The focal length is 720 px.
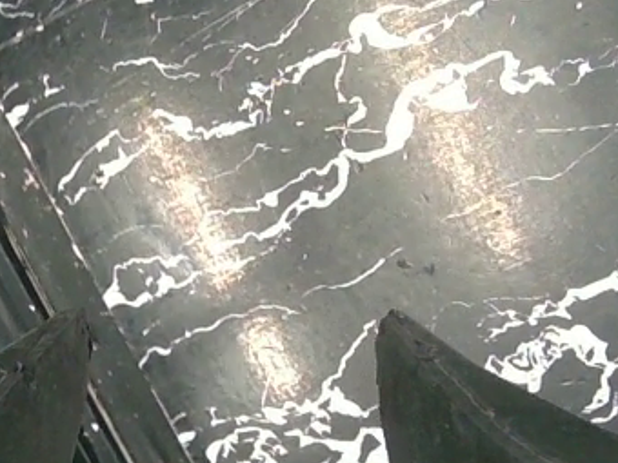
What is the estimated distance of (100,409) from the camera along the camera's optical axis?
38.0 cm

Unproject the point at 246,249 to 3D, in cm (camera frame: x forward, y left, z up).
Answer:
(35.8, 3.2, -0.9)

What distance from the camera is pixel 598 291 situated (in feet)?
1.173

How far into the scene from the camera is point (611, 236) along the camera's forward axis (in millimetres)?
353

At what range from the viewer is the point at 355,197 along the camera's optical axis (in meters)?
0.353

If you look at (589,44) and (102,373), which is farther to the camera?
(102,373)

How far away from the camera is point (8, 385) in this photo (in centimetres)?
9.6

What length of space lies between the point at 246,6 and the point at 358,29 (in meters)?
0.055

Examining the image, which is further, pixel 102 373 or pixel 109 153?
pixel 102 373

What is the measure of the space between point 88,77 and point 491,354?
244 millimetres

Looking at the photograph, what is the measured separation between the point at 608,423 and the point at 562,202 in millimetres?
115

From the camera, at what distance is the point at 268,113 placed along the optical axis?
347 mm

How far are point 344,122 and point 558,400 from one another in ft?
0.573

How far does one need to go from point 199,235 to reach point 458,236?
0.128 meters

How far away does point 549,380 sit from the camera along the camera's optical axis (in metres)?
0.365

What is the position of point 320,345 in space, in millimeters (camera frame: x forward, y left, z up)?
(366, -5, -58)

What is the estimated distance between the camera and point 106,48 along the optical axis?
0.343 m

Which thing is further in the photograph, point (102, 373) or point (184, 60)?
point (102, 373)

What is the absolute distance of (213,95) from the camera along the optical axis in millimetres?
346

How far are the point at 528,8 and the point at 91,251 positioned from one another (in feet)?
0.792

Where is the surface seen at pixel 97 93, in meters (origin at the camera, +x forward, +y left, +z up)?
(0.347, 0.106, 0.069)
